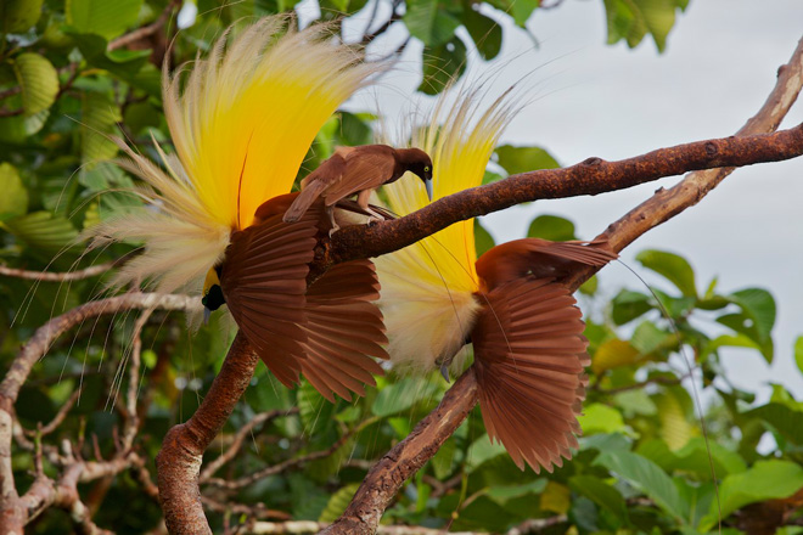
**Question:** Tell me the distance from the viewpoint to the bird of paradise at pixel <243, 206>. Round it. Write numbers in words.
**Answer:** One hundred one centimetres.

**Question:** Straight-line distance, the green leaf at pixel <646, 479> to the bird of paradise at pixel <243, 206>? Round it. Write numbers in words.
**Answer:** Eighty-four centimetres.

